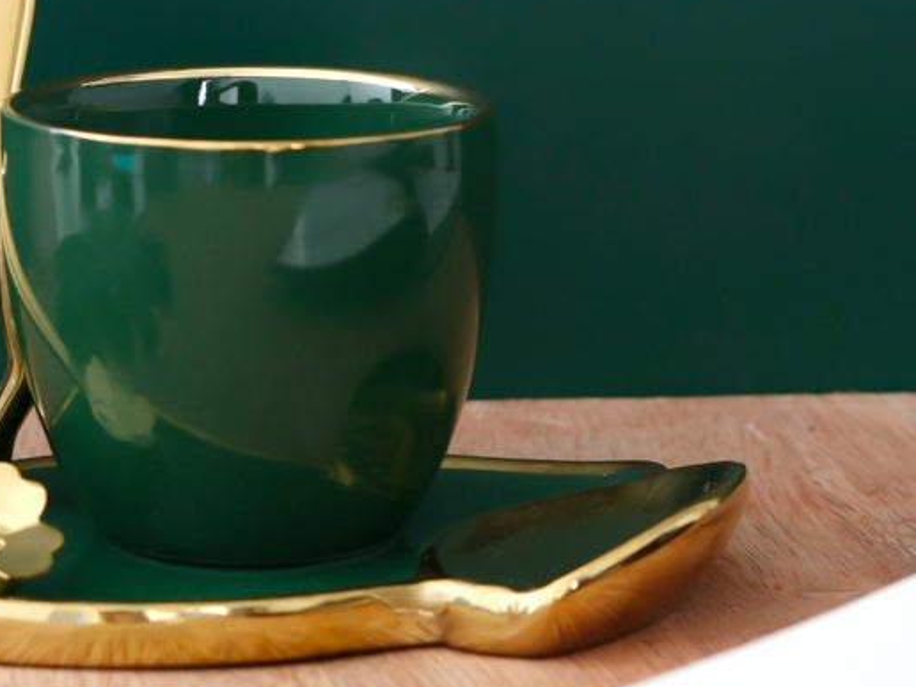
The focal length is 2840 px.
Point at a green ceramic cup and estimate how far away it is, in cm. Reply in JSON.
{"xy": [247, 299], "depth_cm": 49.1}
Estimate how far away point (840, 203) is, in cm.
68.3
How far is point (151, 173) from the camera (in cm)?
49.0
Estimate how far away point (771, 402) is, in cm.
67.6
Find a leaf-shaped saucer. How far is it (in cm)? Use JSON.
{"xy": [375, 599], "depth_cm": 50.0}
